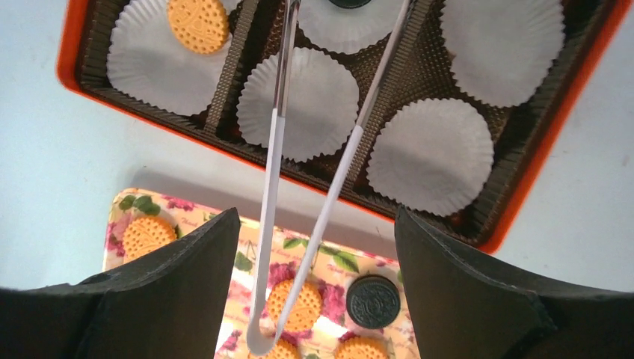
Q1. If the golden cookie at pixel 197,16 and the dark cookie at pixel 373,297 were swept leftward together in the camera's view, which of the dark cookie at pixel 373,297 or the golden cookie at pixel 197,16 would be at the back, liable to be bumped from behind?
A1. The dark cookie.

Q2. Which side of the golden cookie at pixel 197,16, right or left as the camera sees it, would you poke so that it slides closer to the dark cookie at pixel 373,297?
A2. Left.

